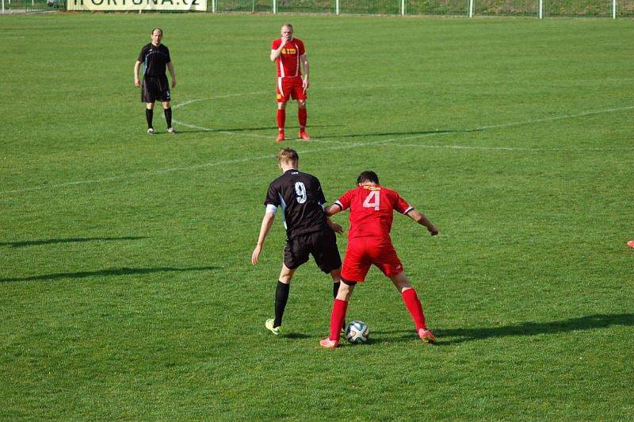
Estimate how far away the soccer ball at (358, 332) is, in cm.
1959.4
